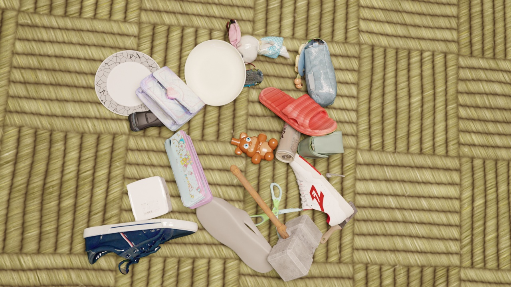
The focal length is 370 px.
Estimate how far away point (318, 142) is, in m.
0.999
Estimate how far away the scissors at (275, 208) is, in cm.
105.0
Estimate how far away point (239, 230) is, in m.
0.965
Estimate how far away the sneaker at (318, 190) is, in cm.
103.9
